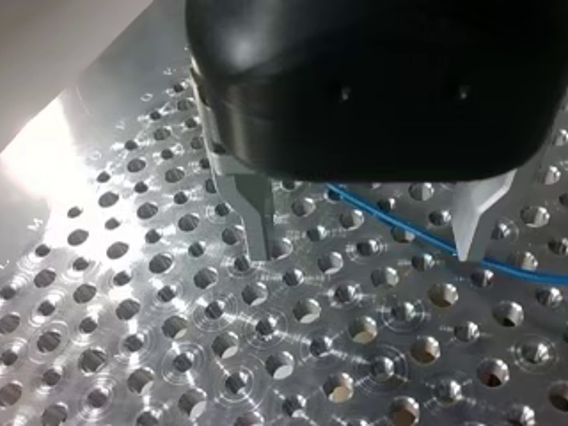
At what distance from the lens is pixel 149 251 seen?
208 mm

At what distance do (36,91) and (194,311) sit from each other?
0.172 m

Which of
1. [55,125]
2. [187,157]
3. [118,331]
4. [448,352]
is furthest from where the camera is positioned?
[55,125]

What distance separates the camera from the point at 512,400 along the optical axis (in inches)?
5.71

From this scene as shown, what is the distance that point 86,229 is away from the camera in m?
0.221

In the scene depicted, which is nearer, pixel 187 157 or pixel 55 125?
pixel 187 157

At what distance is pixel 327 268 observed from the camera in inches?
7.30

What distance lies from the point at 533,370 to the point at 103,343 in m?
0.137

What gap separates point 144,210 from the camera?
0.727ft

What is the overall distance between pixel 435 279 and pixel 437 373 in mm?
32

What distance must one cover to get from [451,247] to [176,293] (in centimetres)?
9.7

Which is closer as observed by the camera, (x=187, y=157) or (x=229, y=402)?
(x=229, y=402)

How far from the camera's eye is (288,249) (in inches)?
7.65

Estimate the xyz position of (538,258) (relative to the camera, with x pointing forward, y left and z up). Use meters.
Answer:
(0.170, -0.083, -0.015)

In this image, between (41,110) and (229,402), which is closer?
(229,402)

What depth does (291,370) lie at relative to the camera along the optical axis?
165 millimetres

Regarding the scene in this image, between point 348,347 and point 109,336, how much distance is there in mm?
82

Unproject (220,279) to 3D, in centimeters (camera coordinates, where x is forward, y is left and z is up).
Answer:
(19.2, 2.2, -2.4)

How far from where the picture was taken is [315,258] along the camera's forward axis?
0.189 metres

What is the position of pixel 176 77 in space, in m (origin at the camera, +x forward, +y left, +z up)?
(0.273, 0.053, 0.067)

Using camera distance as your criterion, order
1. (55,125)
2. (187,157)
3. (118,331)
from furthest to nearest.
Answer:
(55,125) > (187,157) > (118,331)

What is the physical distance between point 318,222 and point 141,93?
126mm

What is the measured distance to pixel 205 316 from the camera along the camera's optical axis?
0.605 feet
